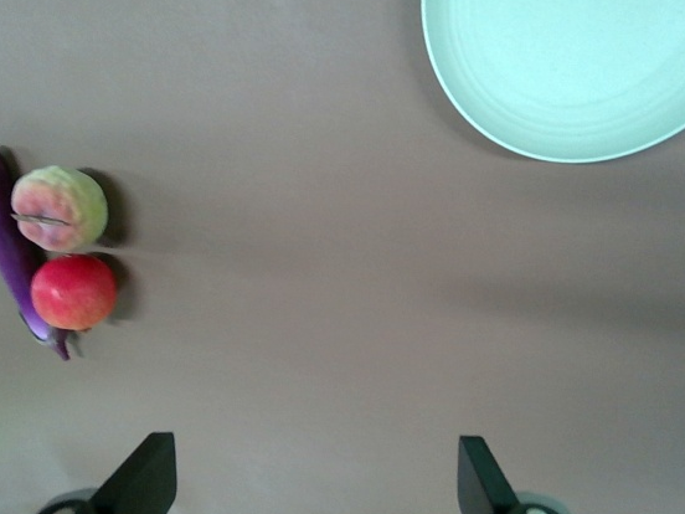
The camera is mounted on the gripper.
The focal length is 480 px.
Q: Taking depth into account, what's the distance between the point at (x=628, y=40) and the point at (x=204, y=232)? Roughly is fine.
A: ~39 centimeters
Q: The point at (x=108, y=458) — depth? Roughly is fine.
A: ~64 centimeters
Q: I'd like the distance from the camera to the point at (x=413, y=374). Roughly is fine.
A: ~47 centimeters
